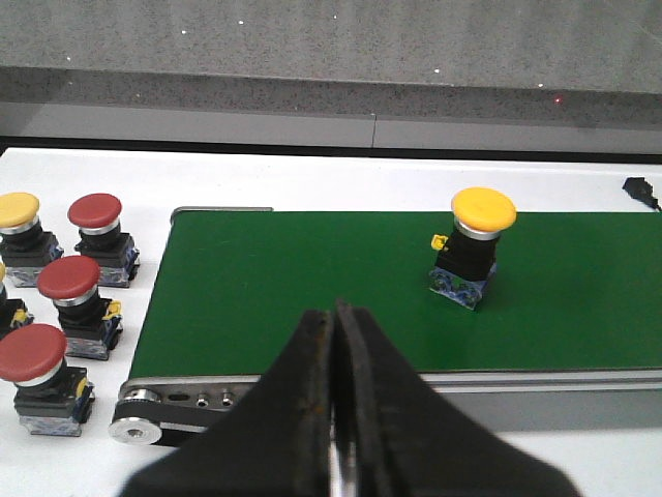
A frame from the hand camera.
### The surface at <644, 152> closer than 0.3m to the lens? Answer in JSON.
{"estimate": false}

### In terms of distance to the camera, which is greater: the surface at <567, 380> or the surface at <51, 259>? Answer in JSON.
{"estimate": "surface at <51, 259>"}

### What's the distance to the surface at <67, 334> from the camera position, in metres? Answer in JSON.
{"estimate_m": 0.361}

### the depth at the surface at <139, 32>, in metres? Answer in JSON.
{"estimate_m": 0.605}

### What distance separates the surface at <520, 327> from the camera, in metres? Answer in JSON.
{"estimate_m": 0.329}

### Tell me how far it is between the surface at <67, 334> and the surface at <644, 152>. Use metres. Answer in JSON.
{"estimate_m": 0.638}

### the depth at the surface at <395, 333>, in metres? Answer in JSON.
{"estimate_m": 0.321}

